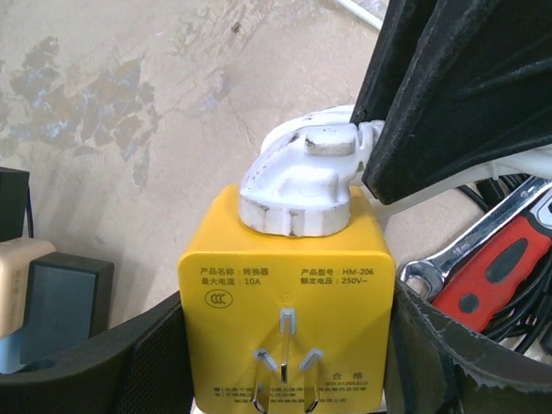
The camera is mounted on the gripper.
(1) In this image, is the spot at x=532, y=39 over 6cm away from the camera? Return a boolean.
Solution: true
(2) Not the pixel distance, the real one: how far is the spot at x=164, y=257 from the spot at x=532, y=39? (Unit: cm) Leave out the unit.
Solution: 29.3
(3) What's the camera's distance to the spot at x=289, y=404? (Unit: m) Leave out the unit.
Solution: 0.123
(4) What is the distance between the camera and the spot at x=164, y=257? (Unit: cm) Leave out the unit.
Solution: 32.7
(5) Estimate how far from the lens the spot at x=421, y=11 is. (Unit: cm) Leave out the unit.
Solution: 9.9
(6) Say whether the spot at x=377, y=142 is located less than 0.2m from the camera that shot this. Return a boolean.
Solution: true
